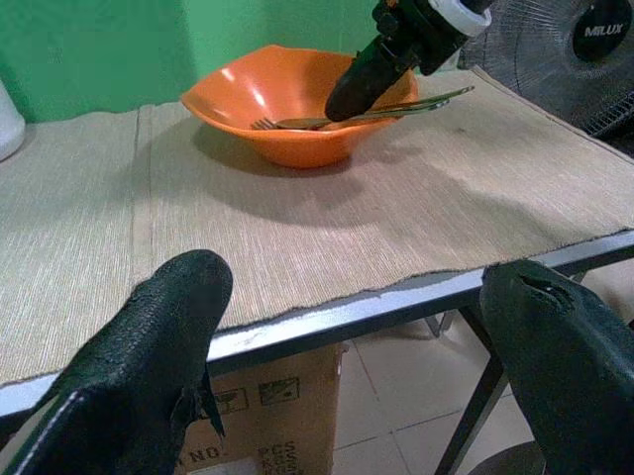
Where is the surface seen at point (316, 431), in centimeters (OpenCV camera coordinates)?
(-0.5, 29.4, 60.4)

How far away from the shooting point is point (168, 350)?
0.07m

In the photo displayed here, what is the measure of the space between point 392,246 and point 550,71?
61.8 centimetres

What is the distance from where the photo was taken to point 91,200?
301 millimetres

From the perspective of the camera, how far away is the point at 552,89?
71.0 cm

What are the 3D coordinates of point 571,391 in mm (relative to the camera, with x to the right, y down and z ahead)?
(43, 27, 69)

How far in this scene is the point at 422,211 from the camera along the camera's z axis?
29.0cm

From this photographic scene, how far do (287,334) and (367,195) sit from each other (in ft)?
0.44

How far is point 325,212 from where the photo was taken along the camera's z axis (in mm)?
290

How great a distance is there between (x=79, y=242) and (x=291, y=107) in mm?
220

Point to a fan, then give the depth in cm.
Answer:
(580, 49), 64.9 cm

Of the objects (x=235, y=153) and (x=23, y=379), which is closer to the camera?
(x=23, y=379)

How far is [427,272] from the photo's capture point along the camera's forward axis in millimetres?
245

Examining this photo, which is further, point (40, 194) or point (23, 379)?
point (40, 194)

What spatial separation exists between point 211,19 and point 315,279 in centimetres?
30.2

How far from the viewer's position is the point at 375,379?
84.1cm

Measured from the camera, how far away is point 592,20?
61.7cm

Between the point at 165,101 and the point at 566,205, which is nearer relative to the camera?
the point at 566,205
